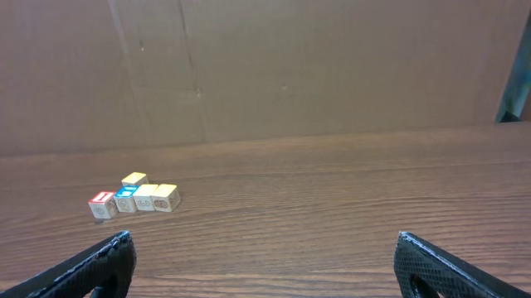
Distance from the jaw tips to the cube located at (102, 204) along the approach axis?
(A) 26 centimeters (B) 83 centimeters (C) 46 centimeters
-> A
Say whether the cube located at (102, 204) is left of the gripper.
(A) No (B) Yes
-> B
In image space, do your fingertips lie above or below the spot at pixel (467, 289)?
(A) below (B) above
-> B
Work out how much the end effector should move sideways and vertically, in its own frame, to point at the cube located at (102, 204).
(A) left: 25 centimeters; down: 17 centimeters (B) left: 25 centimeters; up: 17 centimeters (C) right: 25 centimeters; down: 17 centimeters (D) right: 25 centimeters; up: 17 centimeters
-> A
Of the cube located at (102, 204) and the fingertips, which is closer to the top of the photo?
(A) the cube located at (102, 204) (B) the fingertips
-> A
